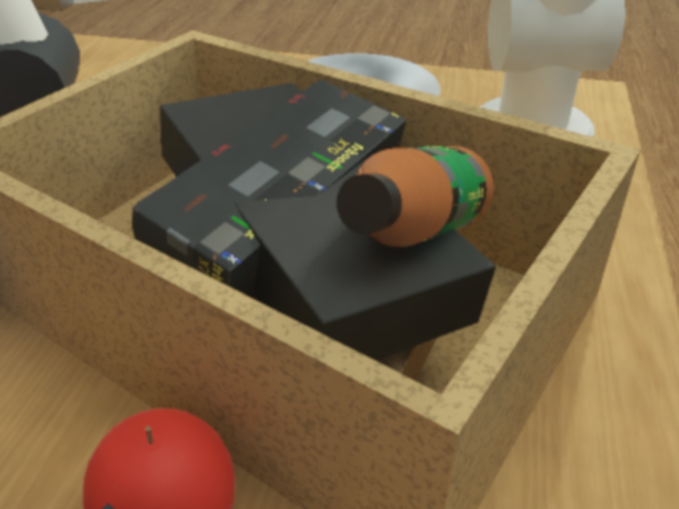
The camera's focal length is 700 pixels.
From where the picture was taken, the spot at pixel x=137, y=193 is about 60.9 centimetres away.
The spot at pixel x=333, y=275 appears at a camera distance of 37.5 centimetres.
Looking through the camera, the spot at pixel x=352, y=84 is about 52.9 centimetres away.
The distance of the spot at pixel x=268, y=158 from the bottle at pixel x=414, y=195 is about 12.5 centimetres.
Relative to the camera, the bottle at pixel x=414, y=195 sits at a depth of 36.0 centimetres.
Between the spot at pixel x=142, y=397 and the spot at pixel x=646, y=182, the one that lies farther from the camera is the spot at pixel x=646, y=182.
